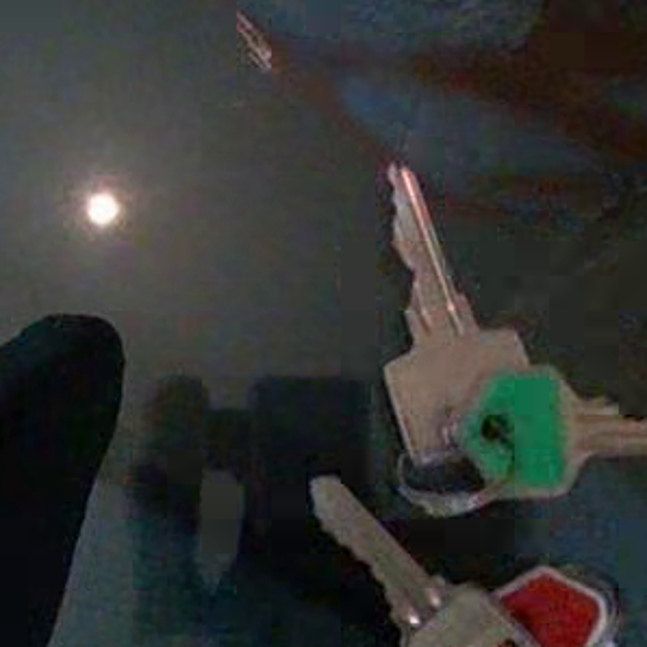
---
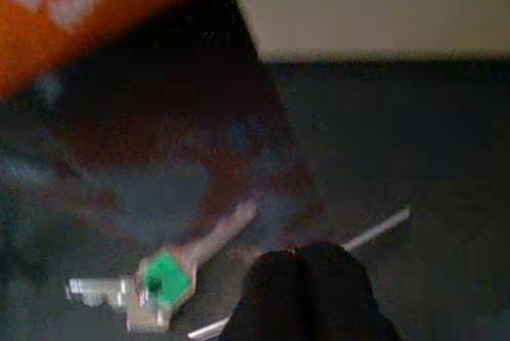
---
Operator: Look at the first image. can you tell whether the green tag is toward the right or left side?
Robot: right
